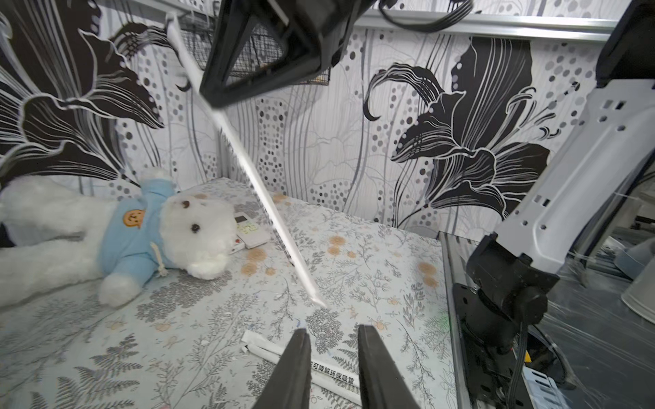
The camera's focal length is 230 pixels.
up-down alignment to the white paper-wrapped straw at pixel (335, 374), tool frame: 218 mm down.
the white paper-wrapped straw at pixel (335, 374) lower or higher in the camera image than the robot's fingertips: Lower.
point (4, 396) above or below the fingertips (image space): Below.
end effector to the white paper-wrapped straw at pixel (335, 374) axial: 106 mm.
